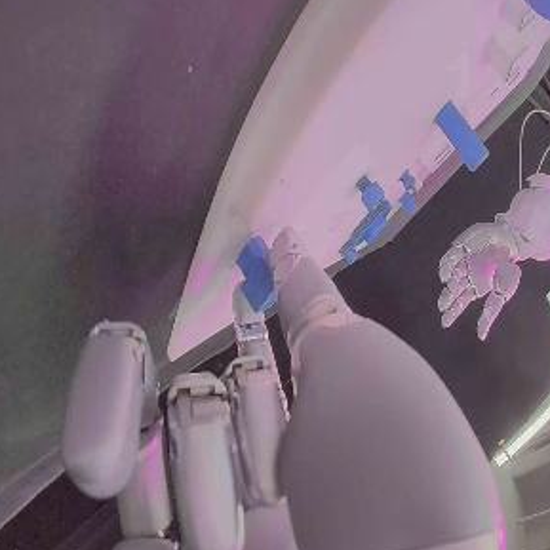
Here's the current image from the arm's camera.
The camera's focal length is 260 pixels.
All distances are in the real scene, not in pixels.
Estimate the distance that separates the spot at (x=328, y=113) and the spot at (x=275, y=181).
1.1 inches
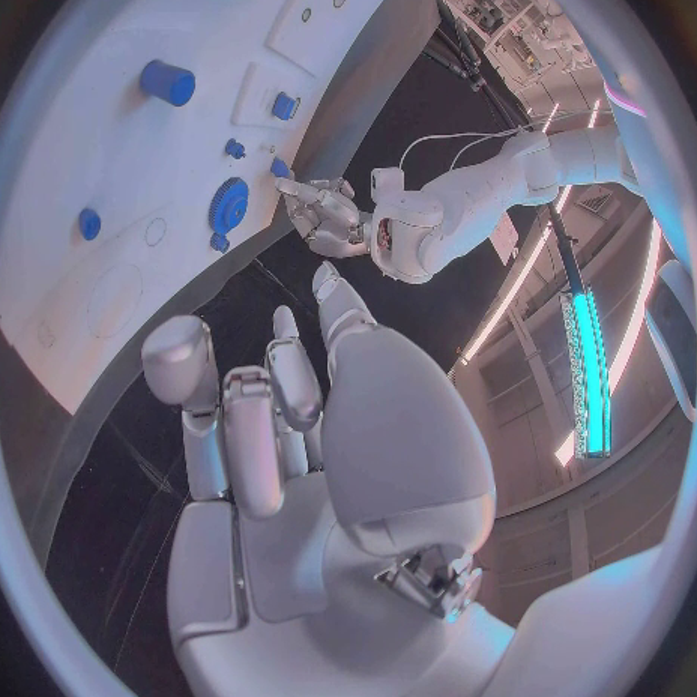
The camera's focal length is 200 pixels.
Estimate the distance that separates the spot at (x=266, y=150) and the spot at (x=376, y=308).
35.1 inches
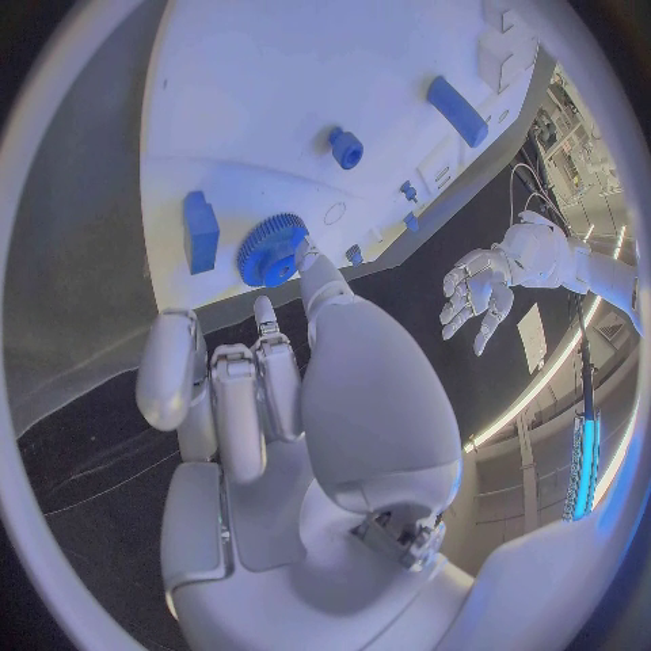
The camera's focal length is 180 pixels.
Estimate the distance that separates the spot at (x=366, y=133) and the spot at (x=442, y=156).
5.6 inches
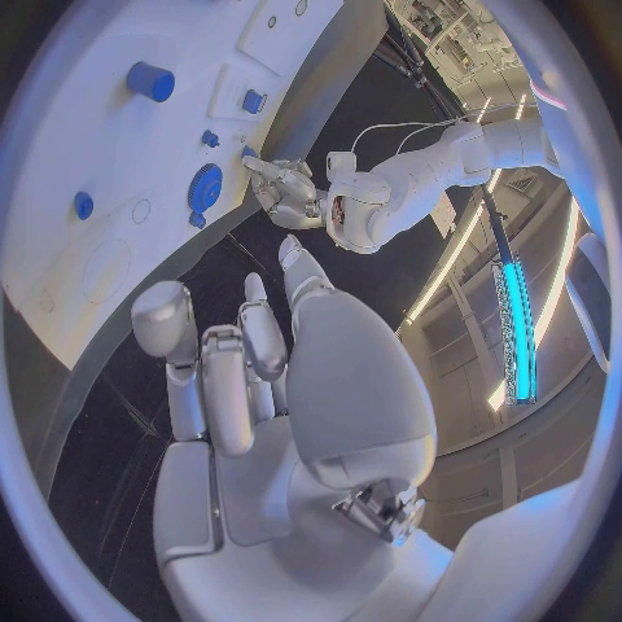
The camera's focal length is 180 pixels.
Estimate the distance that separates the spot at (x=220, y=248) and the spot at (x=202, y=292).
9.3 inches
